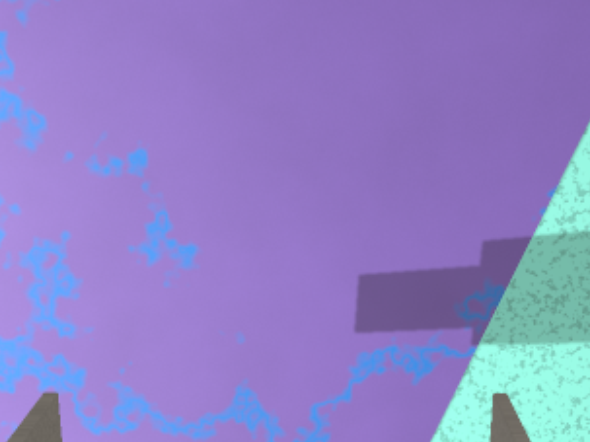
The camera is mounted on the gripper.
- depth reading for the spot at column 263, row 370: 25.0 centimeters
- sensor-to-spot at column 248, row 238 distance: 24.1 centimeters
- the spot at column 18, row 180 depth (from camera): 24.0 centimeters
